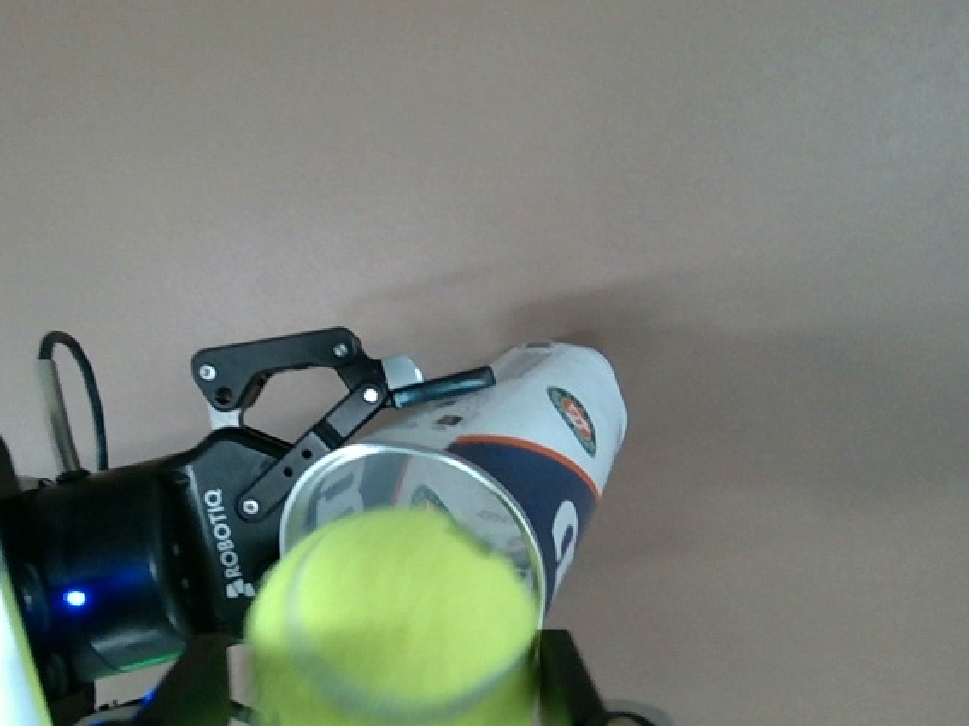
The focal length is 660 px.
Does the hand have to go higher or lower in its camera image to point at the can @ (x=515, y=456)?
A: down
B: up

B: up

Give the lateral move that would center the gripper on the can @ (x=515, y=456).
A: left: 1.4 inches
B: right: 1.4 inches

B: right: 1.4 inches

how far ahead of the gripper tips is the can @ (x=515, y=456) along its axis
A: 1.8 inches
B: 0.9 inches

B: 0.9 inches

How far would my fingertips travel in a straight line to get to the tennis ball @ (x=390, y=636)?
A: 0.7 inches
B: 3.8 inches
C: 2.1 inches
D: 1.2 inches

D: 1.2 inches

